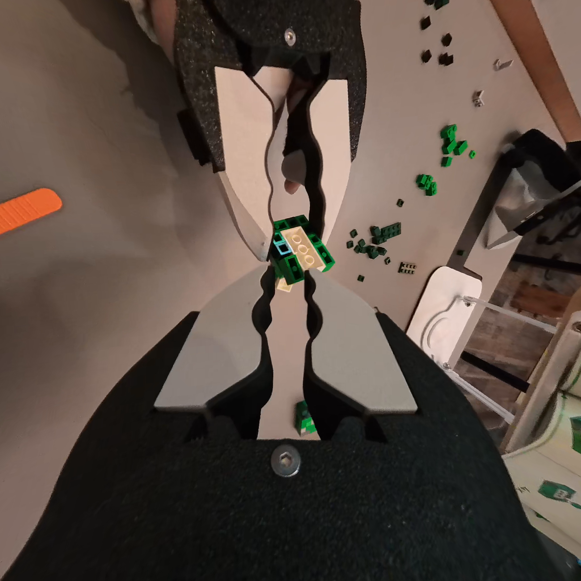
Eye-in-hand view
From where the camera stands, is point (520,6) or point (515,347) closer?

Looks like point (520,6).

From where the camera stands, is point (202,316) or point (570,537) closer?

Looks like point (202,316).

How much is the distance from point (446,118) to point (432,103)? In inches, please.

Looks like 1.3 inches.

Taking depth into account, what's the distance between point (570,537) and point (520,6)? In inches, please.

The distance is about 24.6 inches.

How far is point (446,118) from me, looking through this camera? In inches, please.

I'd say 12.3 inches.

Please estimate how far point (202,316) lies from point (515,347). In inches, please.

About 127.3 inches, straight-line.

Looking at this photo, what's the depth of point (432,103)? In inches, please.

11.7 inches, roughly.

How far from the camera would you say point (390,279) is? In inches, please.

Roughly 14.3 inches from the viewpoint.

